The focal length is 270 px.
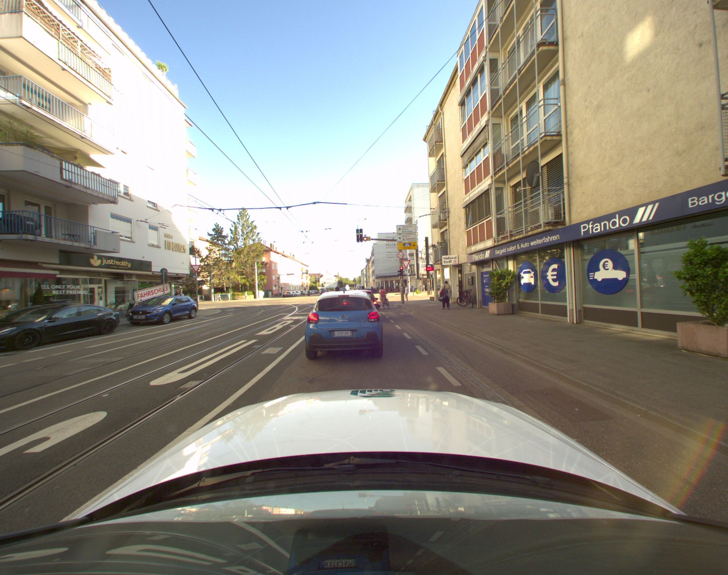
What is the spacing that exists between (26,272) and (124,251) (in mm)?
6246

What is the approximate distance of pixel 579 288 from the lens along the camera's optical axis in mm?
8116

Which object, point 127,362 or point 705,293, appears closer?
point 705,293

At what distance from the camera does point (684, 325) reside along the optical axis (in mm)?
4763

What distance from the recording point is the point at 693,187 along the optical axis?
192 inches

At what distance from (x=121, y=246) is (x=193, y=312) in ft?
19.4

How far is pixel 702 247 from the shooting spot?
465 centimetres

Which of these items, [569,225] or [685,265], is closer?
[685,265]

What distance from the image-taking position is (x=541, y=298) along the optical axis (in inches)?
389

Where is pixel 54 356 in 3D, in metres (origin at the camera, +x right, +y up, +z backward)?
(-8.49, -1.89, -7.34)

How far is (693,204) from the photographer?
192 inches

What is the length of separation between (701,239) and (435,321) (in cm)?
755

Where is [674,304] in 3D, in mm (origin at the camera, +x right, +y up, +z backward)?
(6473, -383, -5770)

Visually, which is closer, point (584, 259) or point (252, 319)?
point (584, 259)

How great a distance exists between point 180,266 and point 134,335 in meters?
14.0

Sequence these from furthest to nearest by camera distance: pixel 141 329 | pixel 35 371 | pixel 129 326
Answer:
pixel 129 326 > pixel 141 329 > pixel 35 371

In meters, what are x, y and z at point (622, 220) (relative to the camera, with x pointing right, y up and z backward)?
(5.76, 1.46, -6.18)

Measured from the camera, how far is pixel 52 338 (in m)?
9.95

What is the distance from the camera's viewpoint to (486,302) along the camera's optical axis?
14077 millimetres

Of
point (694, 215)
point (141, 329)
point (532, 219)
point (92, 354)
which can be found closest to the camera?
point (694, 215)

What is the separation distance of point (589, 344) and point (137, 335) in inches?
601

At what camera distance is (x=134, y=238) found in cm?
1840

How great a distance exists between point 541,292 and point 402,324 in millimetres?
5307
